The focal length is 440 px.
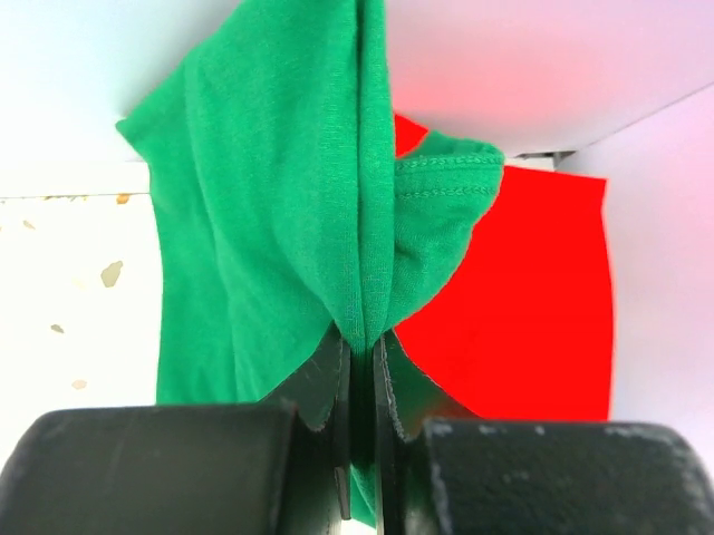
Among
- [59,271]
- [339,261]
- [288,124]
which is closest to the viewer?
[339,261]

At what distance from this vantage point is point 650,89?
0.289 meters

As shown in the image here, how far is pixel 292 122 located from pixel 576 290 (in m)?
0.268

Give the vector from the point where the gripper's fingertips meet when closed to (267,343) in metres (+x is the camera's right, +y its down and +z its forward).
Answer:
(-0.035, 0.008, 0.012)

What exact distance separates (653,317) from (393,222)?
0.324 m

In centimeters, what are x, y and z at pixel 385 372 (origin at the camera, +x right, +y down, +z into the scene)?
(0.4, 2.1, 9.5)

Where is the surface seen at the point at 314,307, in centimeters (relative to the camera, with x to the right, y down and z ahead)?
(-1.7, 1.1, 14.4)

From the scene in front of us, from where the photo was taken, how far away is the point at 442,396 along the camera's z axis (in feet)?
0.270

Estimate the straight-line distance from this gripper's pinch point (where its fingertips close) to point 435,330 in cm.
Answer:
14.6

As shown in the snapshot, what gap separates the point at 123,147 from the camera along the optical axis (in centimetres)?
26.0

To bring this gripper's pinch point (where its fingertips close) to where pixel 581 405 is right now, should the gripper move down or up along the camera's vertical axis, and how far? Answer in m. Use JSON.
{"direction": "down", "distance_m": 0.076}

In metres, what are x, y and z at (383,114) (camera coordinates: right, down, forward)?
(0.005, -0.044, 0.120)

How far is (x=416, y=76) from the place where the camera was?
0.226m

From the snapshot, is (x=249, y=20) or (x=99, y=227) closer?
(x=249, y=20)

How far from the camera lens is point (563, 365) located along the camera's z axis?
0.315m

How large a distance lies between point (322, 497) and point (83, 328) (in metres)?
0.264

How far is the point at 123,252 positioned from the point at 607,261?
1.145ft

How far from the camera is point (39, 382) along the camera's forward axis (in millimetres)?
254

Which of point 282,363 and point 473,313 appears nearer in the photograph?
point 282,363

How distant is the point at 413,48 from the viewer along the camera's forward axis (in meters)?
0.199

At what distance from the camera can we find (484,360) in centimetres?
29.6

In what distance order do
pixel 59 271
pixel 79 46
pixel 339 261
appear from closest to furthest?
1. pixel 339 261
2. pixel 79 46
3. pixel 59 271

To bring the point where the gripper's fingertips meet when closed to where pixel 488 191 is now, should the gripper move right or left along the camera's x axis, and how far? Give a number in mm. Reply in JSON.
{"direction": "right", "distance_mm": 36}

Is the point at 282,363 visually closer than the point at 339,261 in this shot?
No

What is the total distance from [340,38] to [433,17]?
0.073 m

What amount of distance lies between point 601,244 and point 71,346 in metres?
0.377

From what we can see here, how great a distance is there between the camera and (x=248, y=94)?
14.9 cm
